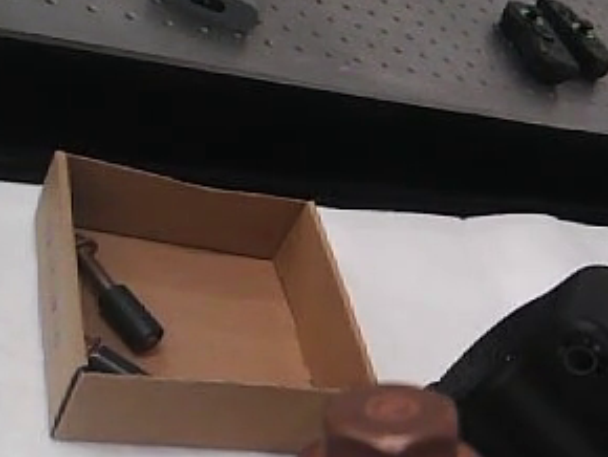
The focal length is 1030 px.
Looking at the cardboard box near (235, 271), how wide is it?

approximately 0.156m

